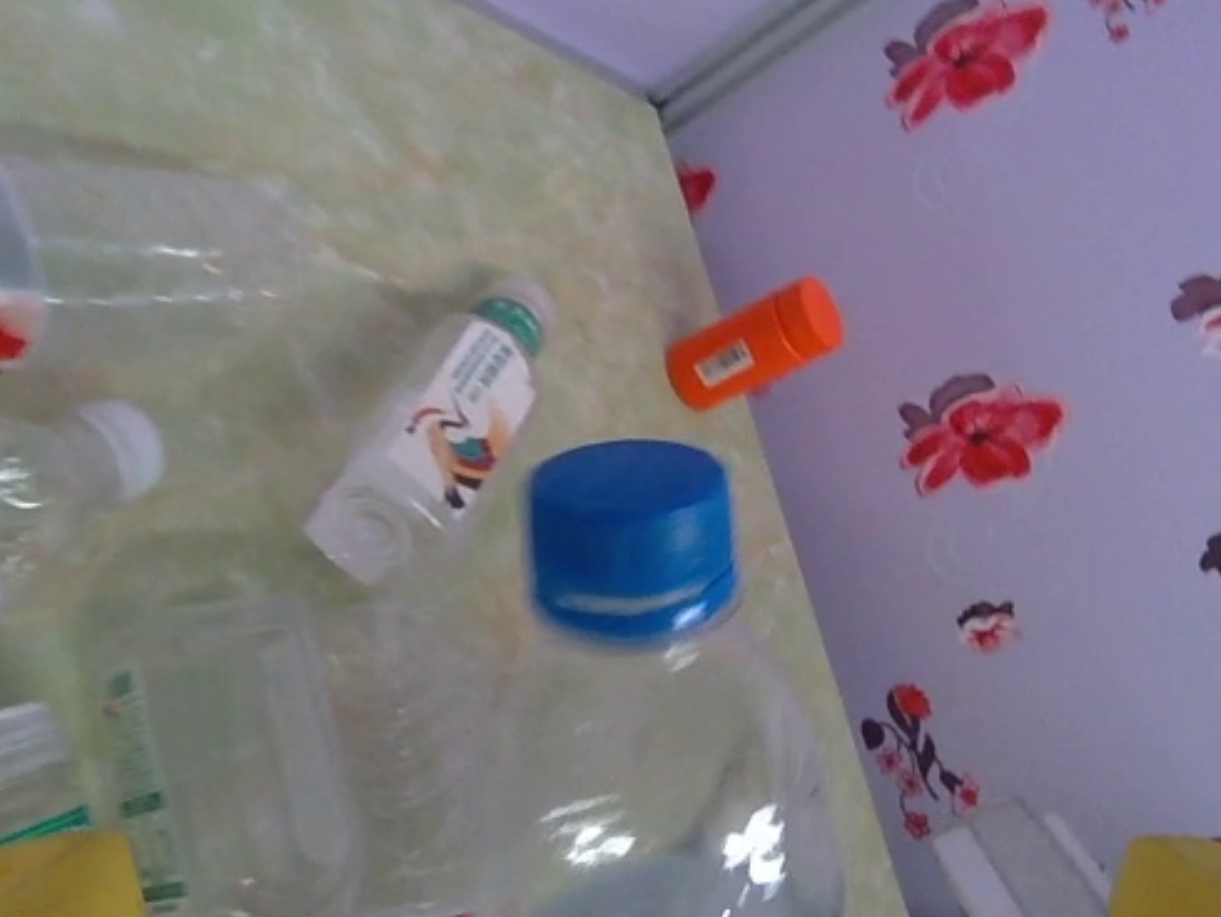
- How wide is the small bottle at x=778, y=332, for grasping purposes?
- Roughly 5.0 cm
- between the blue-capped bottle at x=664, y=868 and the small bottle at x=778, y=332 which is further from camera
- The small bottle
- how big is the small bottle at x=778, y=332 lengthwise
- Roughly 11.8 cm
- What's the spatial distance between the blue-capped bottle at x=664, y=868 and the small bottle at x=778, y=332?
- Roughly 50.9 cm
